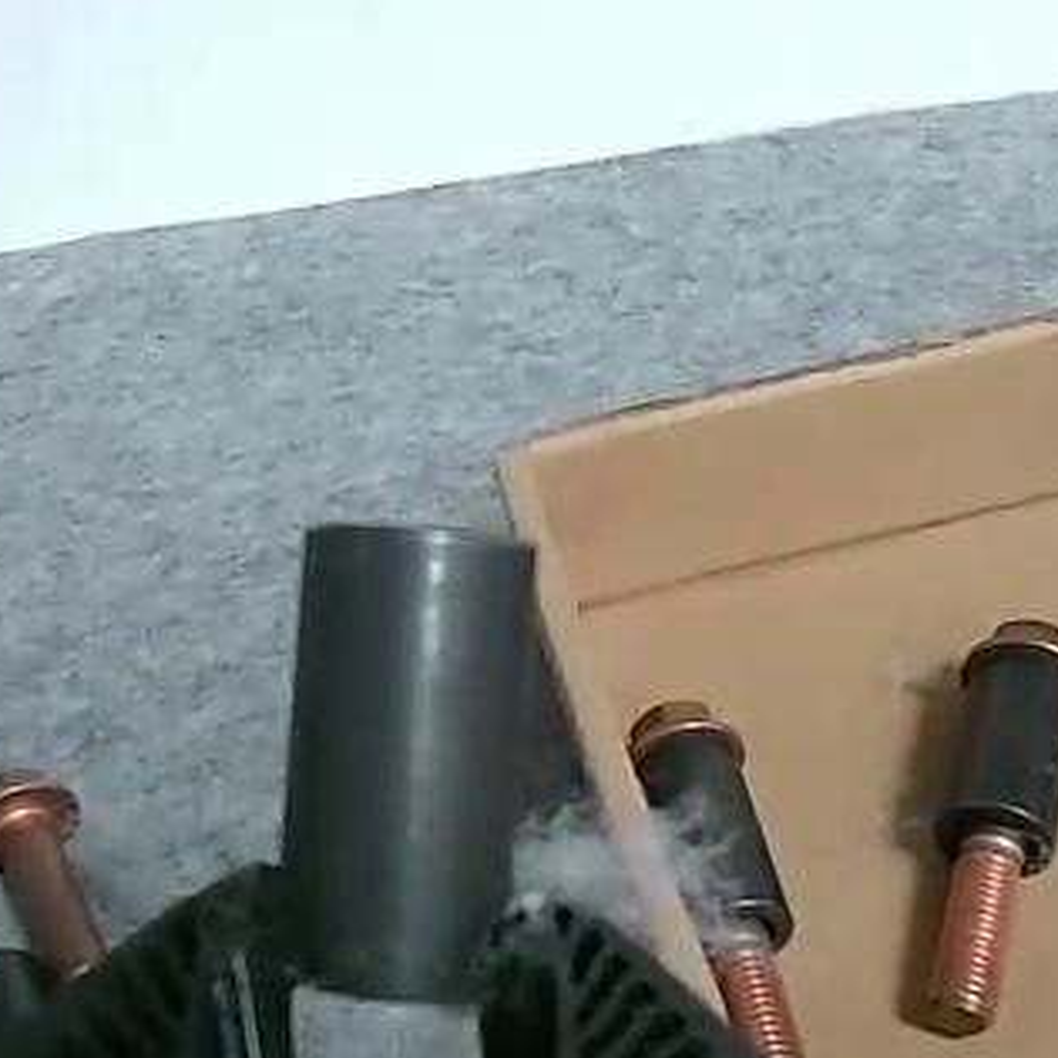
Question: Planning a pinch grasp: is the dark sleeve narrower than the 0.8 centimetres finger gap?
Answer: No

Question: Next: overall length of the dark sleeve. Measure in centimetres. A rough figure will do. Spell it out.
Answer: Four centimetres

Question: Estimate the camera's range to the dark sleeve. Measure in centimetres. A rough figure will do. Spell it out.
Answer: Thirteen centimetres

